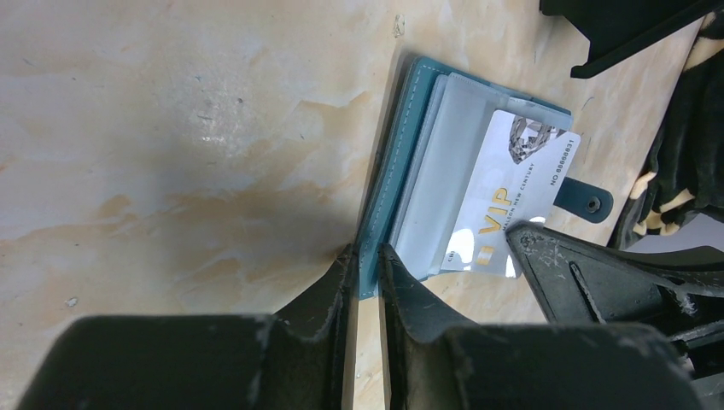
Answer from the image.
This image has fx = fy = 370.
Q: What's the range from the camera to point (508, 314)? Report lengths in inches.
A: About 13.0 inches.
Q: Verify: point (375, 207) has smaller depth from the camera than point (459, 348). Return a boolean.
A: False
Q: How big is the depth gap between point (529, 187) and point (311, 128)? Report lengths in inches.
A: About 3.1 inches.
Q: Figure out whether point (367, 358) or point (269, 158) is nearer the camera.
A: Point (269, 158).
